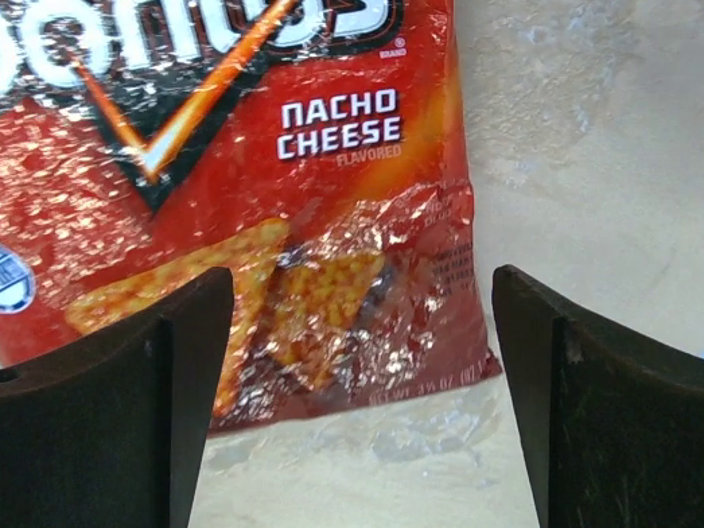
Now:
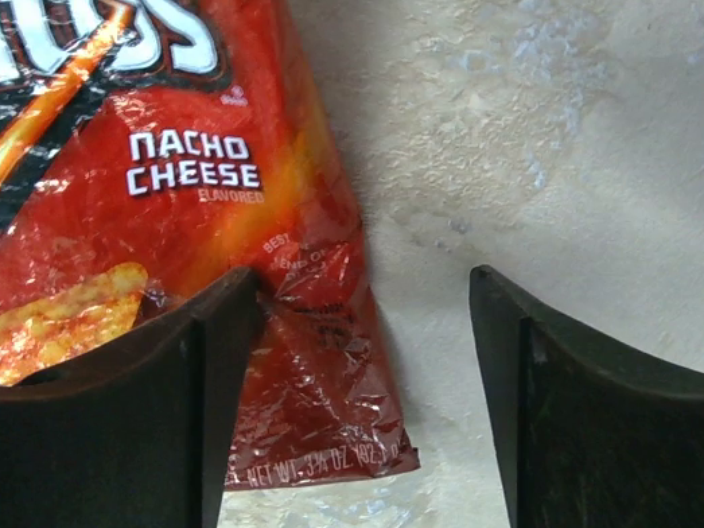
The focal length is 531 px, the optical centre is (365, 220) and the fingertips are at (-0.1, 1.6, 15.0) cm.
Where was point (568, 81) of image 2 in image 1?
[606, 47]
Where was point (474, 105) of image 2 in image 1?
[538, 69]
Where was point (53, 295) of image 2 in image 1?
[214, 244]
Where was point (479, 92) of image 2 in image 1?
[542, 58]
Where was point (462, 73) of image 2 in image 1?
[529, 44]
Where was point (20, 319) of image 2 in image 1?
[185, 265]
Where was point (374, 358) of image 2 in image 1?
[474, 291]
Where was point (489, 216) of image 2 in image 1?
[547, 157]
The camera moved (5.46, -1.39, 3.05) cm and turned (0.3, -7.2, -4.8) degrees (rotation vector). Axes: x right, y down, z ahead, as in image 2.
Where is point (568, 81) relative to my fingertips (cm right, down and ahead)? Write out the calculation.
In image 1: (606, 47)
Lens distortion: small
With the camera's turn undone = (606, 47) rotated by (-0.3, 7.2, 4.8) degrees = (706, 63)
Parallax in x = 706 − 568 = 138 px
Pixels from centre = 706 − 365 = 341 px
Depth = (focal length × move right − pixels from centre × move ahead) ÷ parallax = (531 × 5.46 − 341 × 3.05) ÷ 138 = (2899.26 − 1040.05) ÷ 138 = 1859.21 ÷ 138 = 13.5 cm
Right of the camera = (x − centre x) × depth ÷ focal length = (568 − 365) × 13.5 ÷ 531 = 5.2 cm
Down from the camera = (y − centre y) × depth ÷ focal length = (81 − 220) × 13.5 ÷ 531 = -3.5 cm
From the fingertips = (right, down, depth) − fingertips = (5.2, -3.5, 13.5) − (-0.1, 1.6, 15.0) = (5.3, -5.1, -1.5) cm
If I closed now, would that point be between the fingertips? no
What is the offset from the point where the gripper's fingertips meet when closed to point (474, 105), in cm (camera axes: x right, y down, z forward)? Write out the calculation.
In image 1: (538, 69)
Lens distortion: small
With the camera's turn undone = (538, 69) rotated by (-0.3, 7.2, 4.8) degrees = (628, 83)
Parallax in x = 628 − 474 = 154 px
Pixels from centre = 628 − 365 = 263 px
Depth = (focal length × move right − pixels from centre × move ahead) ÷ parallax = (531 × 5.46 − 263 × 3.05) ÷ 154 = (2899.26 − 802.15) ÷ 154 = 2097.11 ÷ 154 = 13.6 cm
Right of the camera = (x − centre x) × depth ÷ focal length = (474 − 365) × 13.6 ÷ 531 = 2.8 cm
Down from the camera = (y − centre y) × depth ÷ focal length = (105 − 220) × 13.6 ÷ 531 = -2.9 cm
From the fingertips = (right, down, depth) − fingertips = (2.8, -2.9, 13.6) − (-0.1, 1.6, 15.0) = (2.9, -4.5, -1.4) cm
If I closed now, would that point be between the fingertips? no
